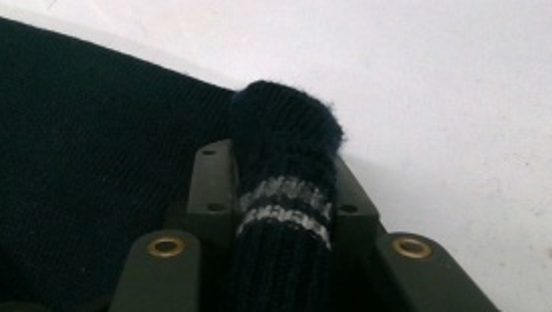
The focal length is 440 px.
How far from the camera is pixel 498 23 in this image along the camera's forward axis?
0.157m

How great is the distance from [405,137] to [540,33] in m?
0.066

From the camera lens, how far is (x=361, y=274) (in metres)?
0.076

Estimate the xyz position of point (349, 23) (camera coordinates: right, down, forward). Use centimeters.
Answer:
(2.5, -4.6, 15.6)

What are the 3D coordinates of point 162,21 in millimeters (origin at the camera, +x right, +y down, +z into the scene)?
(-41, -49, 157)

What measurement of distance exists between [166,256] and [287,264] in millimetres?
19

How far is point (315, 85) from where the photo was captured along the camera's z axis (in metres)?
0.141

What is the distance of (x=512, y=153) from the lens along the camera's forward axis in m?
0.129

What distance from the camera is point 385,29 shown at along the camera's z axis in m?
0.155

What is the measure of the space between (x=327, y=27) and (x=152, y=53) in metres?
0.061

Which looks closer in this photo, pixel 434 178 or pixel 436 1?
pixel 434 178

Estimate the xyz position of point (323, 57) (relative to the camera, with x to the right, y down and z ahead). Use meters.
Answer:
(0.015, -0.032, 0.147)

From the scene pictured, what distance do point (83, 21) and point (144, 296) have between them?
131 millimetres

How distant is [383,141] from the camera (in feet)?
0.426

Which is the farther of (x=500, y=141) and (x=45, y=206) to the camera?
(x=500, y=141)

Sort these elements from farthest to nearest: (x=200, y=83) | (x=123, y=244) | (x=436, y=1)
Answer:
1. (x=436, y=1)
2. (x=200, y=83)
3. (x=123, y=244)

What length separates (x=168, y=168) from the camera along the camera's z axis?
0.108 meters

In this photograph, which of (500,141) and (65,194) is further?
(500,141)

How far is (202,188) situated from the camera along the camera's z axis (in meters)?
0.086

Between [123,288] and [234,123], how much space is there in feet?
0.185

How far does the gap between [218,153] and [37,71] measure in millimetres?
73

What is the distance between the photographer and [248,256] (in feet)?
0.228

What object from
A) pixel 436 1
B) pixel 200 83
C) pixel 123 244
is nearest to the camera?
pixel 123 244
